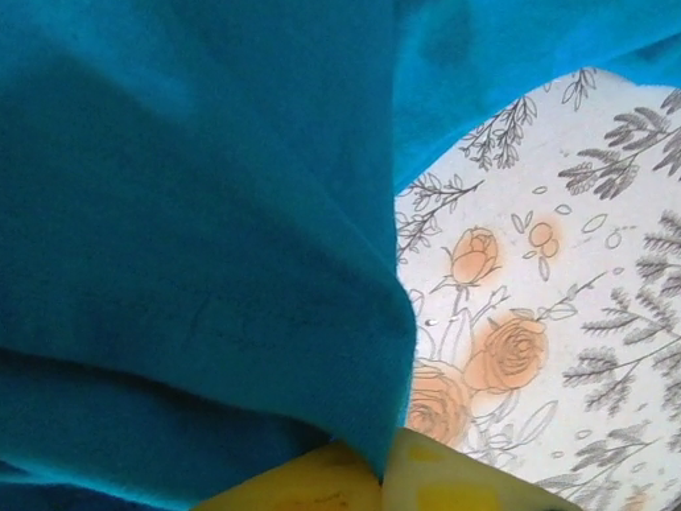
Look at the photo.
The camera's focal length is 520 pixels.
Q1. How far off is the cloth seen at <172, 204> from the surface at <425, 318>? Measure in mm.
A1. 89 mm

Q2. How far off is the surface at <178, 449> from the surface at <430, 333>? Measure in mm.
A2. 86 mm

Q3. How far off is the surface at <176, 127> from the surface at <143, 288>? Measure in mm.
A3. 32 mm

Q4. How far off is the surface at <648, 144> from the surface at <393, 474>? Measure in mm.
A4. 161 mm

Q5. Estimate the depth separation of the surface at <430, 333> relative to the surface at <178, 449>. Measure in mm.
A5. 60 mm

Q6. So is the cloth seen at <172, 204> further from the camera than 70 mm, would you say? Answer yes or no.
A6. Yes

